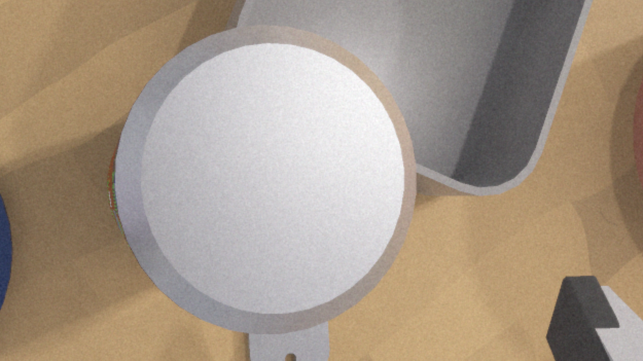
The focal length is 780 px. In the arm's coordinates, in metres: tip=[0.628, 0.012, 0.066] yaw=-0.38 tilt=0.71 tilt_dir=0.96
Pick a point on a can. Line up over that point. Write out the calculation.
Can: at (263, 179)
Where the gripper would land if lowered straight down: (182, 257)
Offset right in the picture ≈ 0.000 m
Offset up in the picture ≈ 0.024 m
Picture right, in the arm's axes = (cos(yaw), sin(yaw)) = (cos(-0.38), sin(-0.38)) = (0.929, -0.371)
Picture up, in the arm's axes = (-sin(yaw), cos(yaw)) = (0.371, 0.929)
Move = offset right × picture right + offset up × picture up = 0.000 × (0.929, -0.371) + 0.024 × (0.371, 0.929) = (0.009, 0.022) m
Target = tip + move = (0.628, 0.012) + (0.009, 0.022) = (0.637, 0.034) m
Length of the move = √(0.009² + 0.022²) = 0.024 m
Lined up before the move (within 0.02 m)? 0.024 ≥ 0.02, so no
